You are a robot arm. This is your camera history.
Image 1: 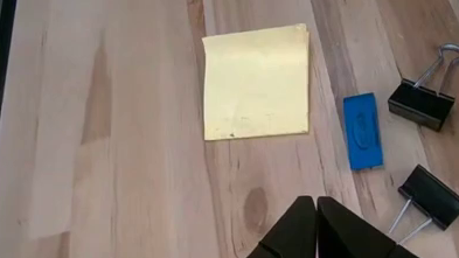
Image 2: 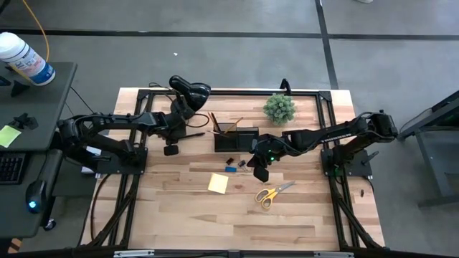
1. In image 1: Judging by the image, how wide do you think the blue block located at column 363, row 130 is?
Looks like 20 mm.
